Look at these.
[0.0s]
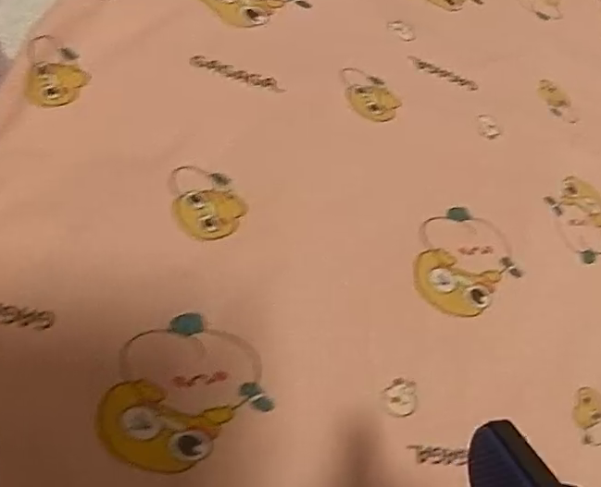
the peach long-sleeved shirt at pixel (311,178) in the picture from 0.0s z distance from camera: 19 cm.
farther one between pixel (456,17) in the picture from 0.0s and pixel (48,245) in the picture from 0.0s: Pixel (456,17) in the picture from 0.0s.
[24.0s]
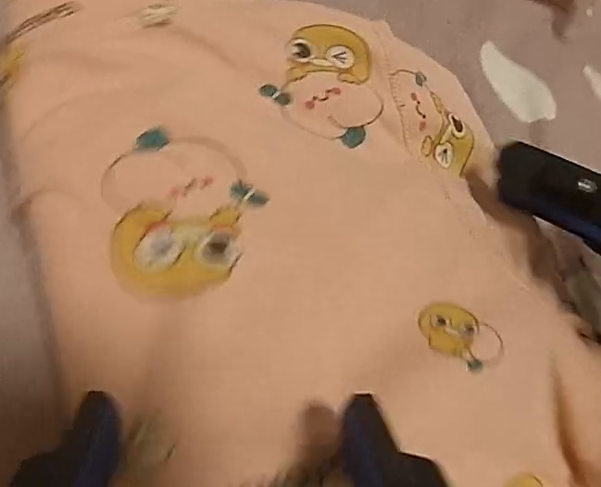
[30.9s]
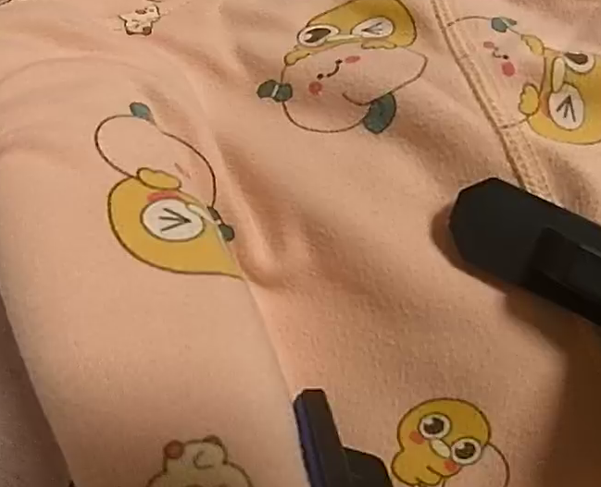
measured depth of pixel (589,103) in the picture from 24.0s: 43 cm.
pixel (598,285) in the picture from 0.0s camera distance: 23 cm.
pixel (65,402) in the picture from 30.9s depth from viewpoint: 8 cm.
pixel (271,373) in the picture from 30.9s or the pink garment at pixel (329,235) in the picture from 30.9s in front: Pixel (271,373) in the picture from 30.9s.
